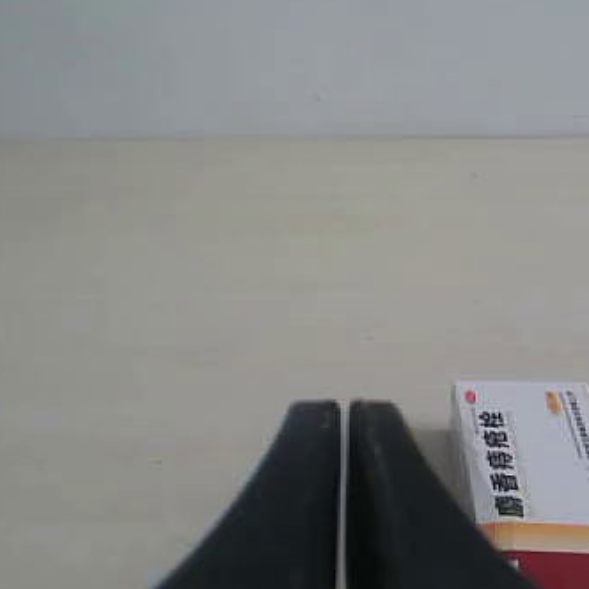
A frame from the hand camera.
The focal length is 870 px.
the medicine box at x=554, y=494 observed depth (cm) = 30
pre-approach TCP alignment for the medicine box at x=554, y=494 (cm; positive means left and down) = -7, 12
